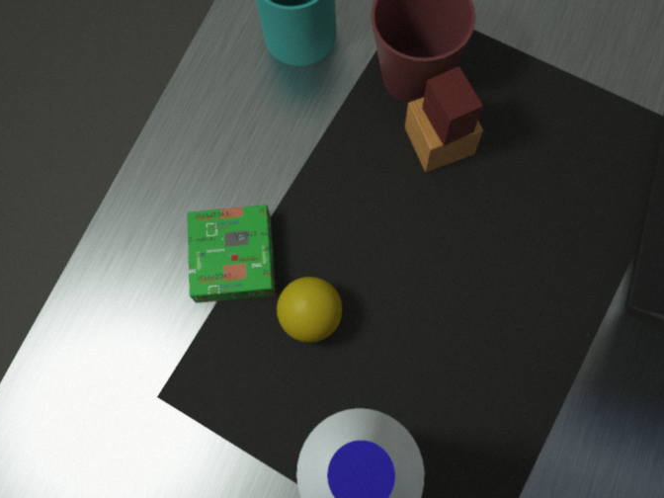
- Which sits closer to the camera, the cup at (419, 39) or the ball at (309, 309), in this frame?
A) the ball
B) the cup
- A) the ball
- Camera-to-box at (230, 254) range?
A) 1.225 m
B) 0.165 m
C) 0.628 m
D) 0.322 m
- C) 0.628 m
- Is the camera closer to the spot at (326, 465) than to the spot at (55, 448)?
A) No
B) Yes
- B) Yes
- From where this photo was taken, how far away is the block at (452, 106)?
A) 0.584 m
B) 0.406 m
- A) 0.584 m
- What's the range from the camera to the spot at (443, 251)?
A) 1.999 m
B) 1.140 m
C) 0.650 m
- C) 0.650 m
